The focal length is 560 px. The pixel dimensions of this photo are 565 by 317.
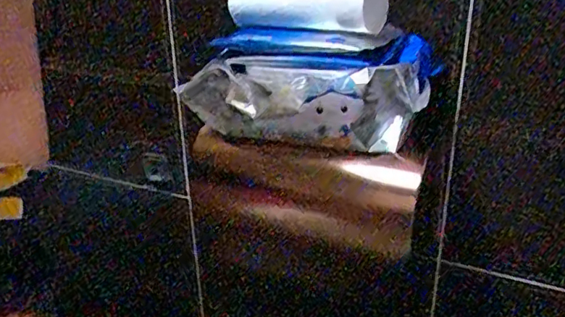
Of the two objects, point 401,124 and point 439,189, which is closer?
point 401,124

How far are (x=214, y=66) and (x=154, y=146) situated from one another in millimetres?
240

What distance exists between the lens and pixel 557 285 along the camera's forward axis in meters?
0.508

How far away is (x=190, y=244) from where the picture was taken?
69.8 cm

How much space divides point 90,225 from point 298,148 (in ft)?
1.213

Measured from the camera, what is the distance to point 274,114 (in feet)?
1.431

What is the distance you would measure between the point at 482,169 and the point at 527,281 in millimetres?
125

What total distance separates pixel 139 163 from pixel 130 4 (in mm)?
190

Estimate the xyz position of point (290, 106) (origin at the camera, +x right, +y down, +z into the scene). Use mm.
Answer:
(6, -40, 423)

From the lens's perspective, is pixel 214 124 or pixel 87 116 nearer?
pixel 214 124

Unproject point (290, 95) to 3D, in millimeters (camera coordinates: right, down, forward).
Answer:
(6, -48, 421)

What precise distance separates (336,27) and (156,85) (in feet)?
0.896

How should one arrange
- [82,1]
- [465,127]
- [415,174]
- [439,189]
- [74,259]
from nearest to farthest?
[415,174], [465,127], [439,189], [82,1], [74,259]

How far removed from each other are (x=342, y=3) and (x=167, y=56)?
9.67 inches

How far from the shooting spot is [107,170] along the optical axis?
2.292 feet

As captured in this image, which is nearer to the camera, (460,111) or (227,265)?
(460,111)

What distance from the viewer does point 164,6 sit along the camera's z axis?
0.590 meters

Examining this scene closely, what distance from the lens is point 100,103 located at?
67.4cm

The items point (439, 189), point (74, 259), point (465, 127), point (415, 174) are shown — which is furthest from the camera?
point (74, 259)

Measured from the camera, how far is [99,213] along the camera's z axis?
70.8 cm

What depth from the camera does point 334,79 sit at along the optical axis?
41.4cm

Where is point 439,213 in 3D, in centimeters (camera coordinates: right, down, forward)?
(16.1, 5.6, 57.4)

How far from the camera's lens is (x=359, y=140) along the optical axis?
421 mm
